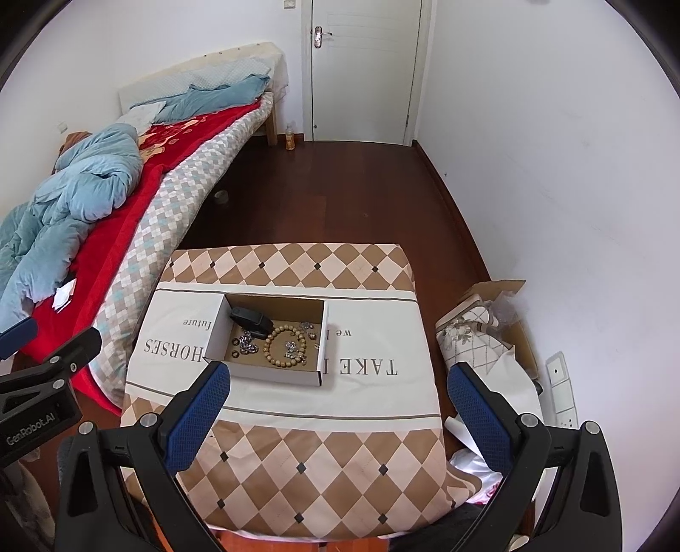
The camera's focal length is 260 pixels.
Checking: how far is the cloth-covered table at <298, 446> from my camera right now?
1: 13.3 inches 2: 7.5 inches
1: 13.3 inches

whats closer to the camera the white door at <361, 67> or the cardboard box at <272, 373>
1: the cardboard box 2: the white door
1: the cardboard box

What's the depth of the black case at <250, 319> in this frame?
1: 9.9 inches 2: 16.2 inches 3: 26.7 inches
2: 16.2 inches

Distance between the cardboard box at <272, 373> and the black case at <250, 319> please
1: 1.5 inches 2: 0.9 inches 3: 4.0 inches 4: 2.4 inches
3: 4.0 inches

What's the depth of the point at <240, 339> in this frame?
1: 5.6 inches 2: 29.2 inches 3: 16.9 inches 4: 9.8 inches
3: 16.9 inches

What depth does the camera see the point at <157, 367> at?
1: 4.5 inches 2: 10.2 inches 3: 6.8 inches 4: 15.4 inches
4: 15.4 inches

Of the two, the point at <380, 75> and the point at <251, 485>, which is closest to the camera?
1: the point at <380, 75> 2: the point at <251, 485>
2: the point at <251, 485>

